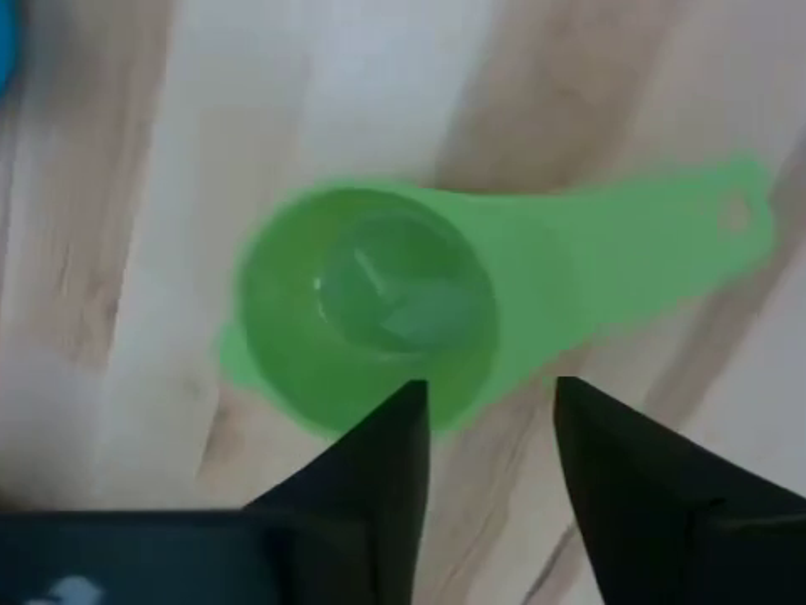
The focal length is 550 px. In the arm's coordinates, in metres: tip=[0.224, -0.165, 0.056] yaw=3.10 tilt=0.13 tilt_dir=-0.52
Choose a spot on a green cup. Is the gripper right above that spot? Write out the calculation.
Green cup: at (410, 283)
Spot straight below the gripper: (495, 318)
Offset right in the picture ~ -0.025 m
Offset up in the picture ~ 0.009 m
Picture right, in the arm's axes = (cos(yaw), sin(yaw)) = (cos(3.10), sin(3.10)) = (-0.999, 0.042)
Picture up, in the arm's axes = (-sin(yaw), cos(yaw)) = (-0.042, -0.999)
Move = offset right * picture right + offset up * picture up = -0.025 * (-0.999, 0.042) + 0.009 * (-0.042, -0.999) = (0.025, -0.010) m
Target = tip + move = (0.224, -0.165) + (0.025, -0.010) = (0.249, -0.175) m
Length of the move = sqrt(0.025**2 + (-0.010)**2) = 0.027 m
Lined up (within 0.02 m)? 0.027 >= 0.02, so no
